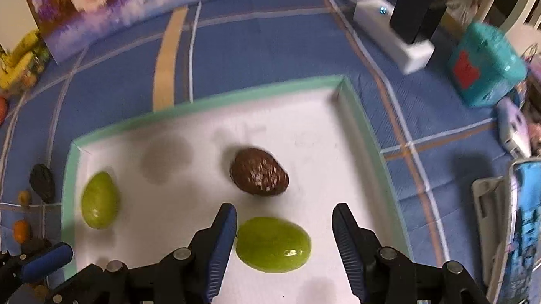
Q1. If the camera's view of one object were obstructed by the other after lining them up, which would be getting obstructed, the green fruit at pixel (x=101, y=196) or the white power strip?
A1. the white power strip

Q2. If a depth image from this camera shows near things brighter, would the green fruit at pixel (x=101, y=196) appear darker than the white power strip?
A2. no

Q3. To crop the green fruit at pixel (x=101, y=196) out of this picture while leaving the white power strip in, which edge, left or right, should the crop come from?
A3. left

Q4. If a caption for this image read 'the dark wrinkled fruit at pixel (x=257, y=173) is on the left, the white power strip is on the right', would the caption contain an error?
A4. no

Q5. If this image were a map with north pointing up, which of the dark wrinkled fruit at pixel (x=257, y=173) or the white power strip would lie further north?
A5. the white power strip

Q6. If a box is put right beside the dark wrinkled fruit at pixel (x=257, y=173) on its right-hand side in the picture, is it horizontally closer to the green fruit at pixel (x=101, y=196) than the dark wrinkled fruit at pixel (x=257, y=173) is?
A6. no

